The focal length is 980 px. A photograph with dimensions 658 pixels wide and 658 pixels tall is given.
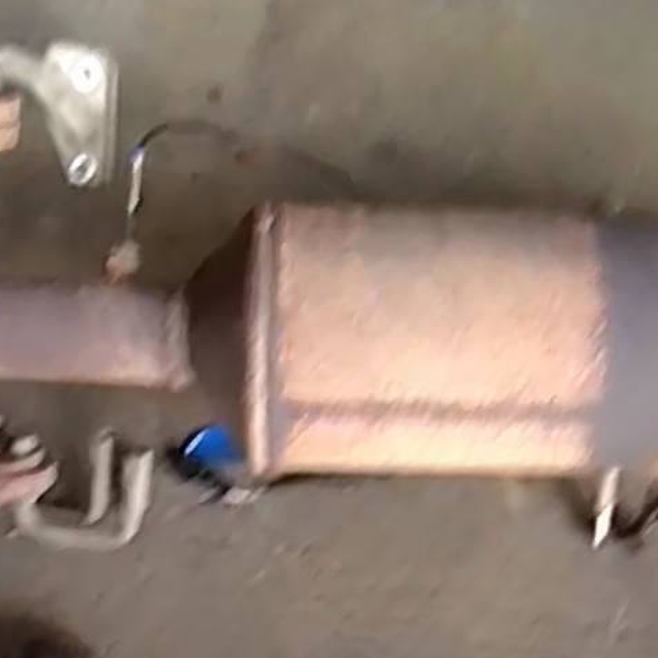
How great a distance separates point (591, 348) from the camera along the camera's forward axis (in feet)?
1.607

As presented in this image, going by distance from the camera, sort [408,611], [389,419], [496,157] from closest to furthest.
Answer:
[389,419], [408,611], [496,157]

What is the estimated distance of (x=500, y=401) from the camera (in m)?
0.493

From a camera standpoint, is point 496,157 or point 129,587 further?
point 496,157

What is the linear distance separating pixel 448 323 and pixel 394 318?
0.089 feet

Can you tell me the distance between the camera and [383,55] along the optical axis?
0.759m

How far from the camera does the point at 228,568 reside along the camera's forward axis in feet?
2.036

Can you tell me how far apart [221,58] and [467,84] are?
8.05 inches

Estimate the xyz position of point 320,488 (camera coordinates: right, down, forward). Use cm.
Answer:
(-0.5, 10.2, 63.2)

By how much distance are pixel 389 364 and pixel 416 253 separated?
0.060 m

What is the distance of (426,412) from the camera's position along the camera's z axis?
0.494m

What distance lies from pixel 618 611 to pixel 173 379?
0.991 feet

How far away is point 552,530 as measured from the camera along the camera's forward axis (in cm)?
61.0

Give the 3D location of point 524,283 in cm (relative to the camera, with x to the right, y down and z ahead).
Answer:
(9.9, -2.3, 49.1)

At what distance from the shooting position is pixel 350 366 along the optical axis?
1.595 ft

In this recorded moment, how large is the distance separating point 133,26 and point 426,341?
0.468 meters

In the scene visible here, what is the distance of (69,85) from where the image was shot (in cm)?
64.0

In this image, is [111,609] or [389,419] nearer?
[389,419]

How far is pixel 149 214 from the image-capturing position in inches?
29.67

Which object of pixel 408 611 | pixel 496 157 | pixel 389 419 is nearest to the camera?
pixel 389 419

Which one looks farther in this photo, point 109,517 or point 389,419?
point 109,517

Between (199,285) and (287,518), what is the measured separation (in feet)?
0.588

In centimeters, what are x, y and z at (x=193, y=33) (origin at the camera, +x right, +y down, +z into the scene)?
(-11.3, -24.6, 80.7)
